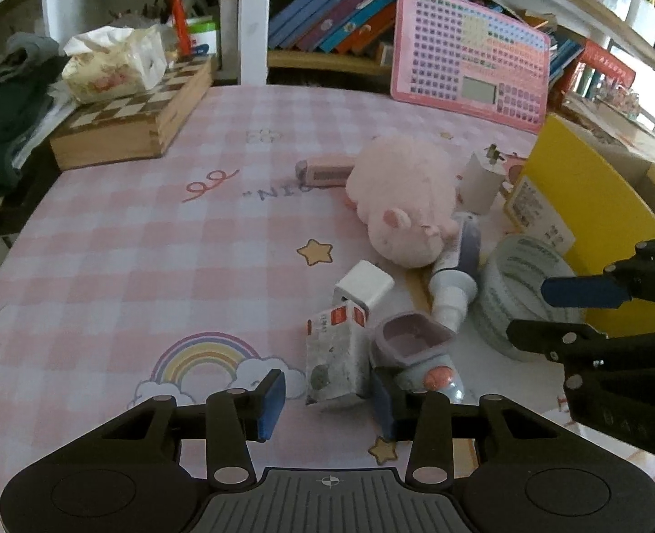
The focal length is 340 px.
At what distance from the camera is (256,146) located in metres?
0.34

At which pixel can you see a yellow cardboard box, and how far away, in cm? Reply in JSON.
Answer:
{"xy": [603, 217], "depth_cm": 19.4}

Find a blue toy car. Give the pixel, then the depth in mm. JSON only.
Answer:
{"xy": [417, 358], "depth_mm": 148}

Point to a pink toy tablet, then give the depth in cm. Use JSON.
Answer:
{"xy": [471, 54], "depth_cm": 45.6}

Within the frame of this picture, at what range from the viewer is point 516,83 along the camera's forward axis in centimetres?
48.1

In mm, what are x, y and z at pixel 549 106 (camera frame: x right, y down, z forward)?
(476, -359, 562)

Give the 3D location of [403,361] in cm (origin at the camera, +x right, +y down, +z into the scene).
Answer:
(3.4, 4.3, 14.7)

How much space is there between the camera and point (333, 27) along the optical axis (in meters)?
0.48

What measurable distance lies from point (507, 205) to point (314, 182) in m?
0.20

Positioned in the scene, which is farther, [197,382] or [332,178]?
[332,178]

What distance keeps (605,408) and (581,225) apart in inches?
7.67

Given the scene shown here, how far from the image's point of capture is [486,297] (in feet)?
0.67

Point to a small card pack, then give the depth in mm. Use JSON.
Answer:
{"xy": [335, 358], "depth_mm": 167}

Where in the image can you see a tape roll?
(517, 294)

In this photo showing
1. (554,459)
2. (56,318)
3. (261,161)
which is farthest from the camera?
(261,161)

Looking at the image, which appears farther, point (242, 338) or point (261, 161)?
point (261, 161)

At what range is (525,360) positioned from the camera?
20.1 centimetres

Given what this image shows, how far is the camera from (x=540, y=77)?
0.48 metres

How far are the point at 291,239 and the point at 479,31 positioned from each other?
0.52 metres

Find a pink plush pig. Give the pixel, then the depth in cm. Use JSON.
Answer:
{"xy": [403, 204], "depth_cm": 20.8}

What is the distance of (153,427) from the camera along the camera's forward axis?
0.07m

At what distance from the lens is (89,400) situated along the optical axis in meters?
0.15

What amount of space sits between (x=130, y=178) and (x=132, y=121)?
0.200 ft
